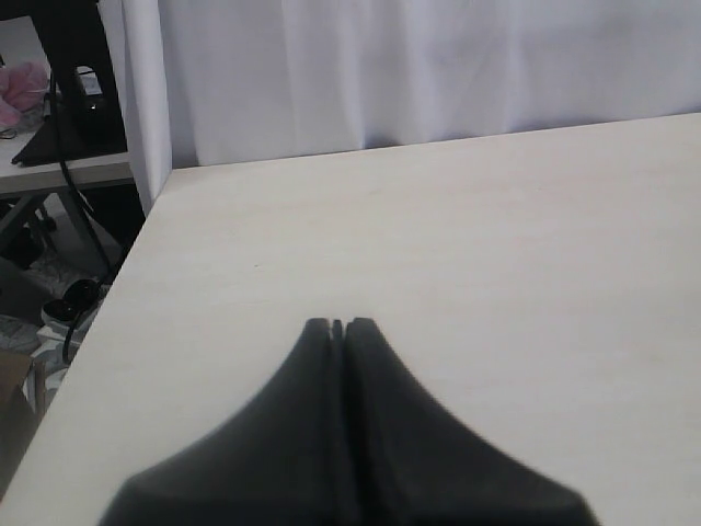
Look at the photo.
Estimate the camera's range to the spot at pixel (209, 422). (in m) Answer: Approx. 0.354 metres.
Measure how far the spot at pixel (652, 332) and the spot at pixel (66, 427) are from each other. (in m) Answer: Approx. 0.405 metres.
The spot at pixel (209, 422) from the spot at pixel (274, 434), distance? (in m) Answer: Approx. 0.310 metres.
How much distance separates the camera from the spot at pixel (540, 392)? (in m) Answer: Approx. 0.349 metres.
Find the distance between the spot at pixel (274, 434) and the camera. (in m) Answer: Approx. 0.070 metres.
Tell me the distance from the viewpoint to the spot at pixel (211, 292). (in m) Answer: Approx. 0.469 metres.
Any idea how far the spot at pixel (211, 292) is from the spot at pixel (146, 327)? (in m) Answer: Approx. 0.060 metres.
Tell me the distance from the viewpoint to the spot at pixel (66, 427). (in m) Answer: Approx. 0.362 metres.
